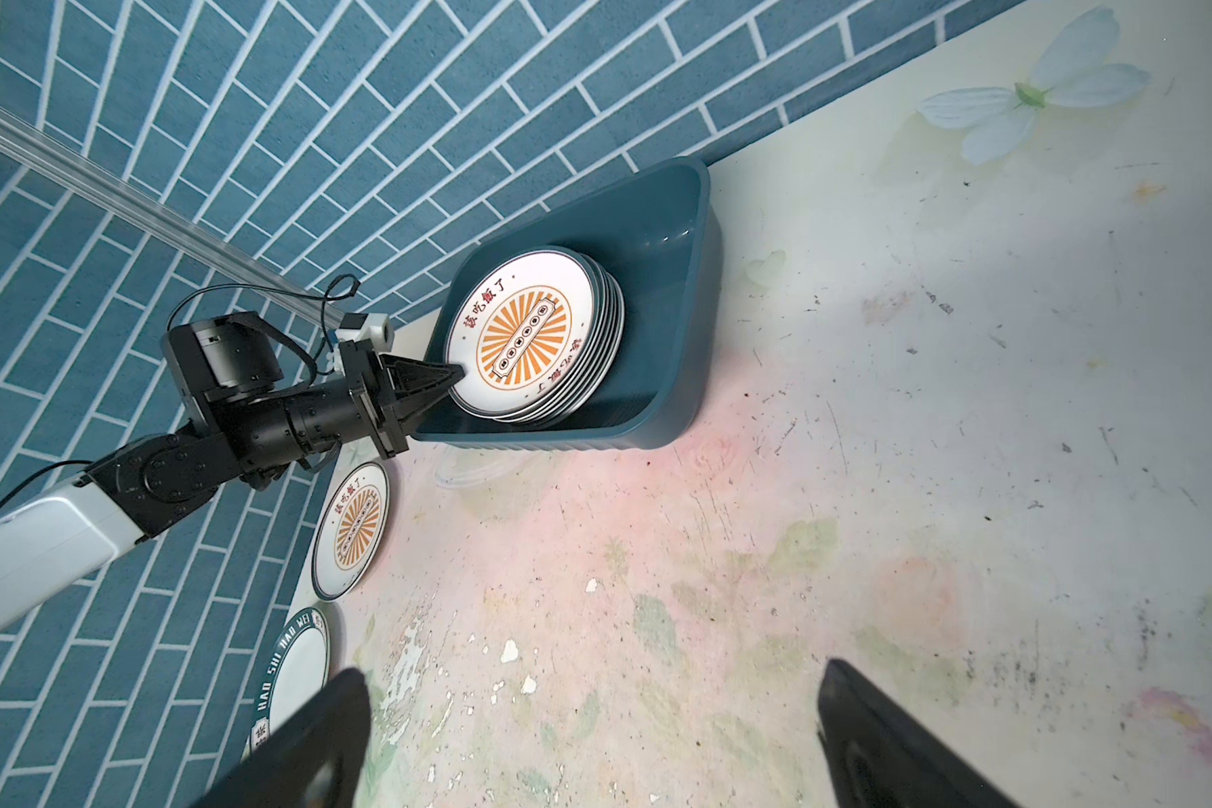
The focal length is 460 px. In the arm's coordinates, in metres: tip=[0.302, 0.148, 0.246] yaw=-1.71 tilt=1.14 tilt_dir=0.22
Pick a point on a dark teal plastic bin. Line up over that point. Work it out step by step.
Dark teal plastic bin: at (644, 224)
Going straight down, the gripper lands at: (838, 710)
Gap right in the picture ~ -0.064 m
Gap up in the picture ~ 0.397 m
Picture right, in the arm's axes = (cos(yaw), sin(yaw)) = (cos(-1.71), sin(-1.71)) = (-0.139, -0.990)
Picture up, in the arm's axes = (-sin(yaw), cos(yaw)) = (0.990, -0.139)
Move = gap right * picture right + gap up * picture up = -0.064 * (-0.139, -0.990) + 0.397 * (0.990, -0.139) = (0.402, 0.008) m
Goal = tip + move = (0.302, 0.148) + (0.402, 0.008) = (0.704, 0.156) m
Distance to move = sqrt(0.402**2 + 0.008**2) = 0.402 m
Lined up to begin with (within 0.02 m)? 0.402 >= 0.02, so no
